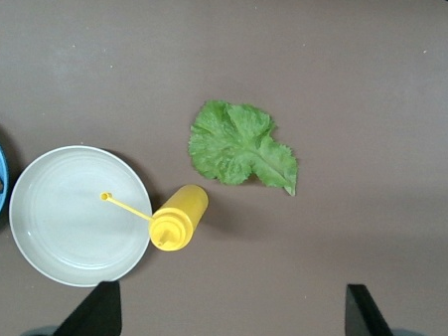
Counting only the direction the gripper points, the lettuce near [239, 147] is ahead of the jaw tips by 38 centimetres.
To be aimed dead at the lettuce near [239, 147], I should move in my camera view up.
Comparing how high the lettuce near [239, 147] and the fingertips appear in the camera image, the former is higher.
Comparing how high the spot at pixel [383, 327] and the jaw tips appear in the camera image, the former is lower.
